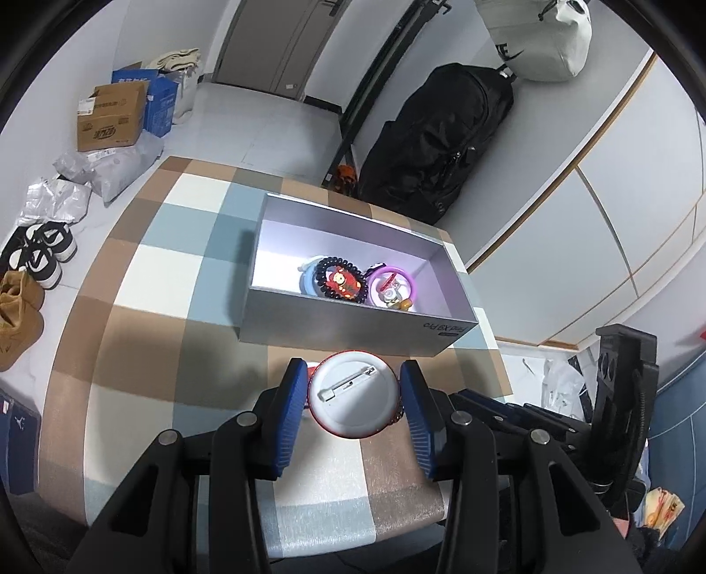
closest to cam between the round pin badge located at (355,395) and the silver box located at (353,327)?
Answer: round pin badge
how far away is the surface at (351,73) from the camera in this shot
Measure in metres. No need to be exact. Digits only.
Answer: 1.72
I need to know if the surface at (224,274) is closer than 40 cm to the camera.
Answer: yes
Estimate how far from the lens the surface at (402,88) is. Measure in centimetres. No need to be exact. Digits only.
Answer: 88
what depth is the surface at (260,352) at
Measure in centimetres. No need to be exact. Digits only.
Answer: 19
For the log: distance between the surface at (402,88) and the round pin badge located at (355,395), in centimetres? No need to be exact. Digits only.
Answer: 124
